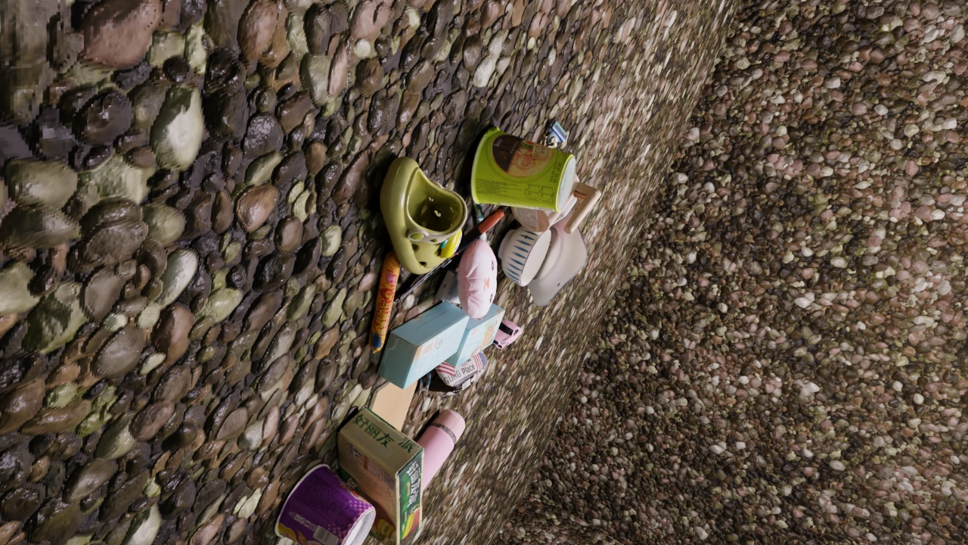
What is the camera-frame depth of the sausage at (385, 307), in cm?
88.0
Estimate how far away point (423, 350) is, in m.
1.02
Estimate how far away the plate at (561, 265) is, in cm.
133.8
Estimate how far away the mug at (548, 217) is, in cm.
120.5
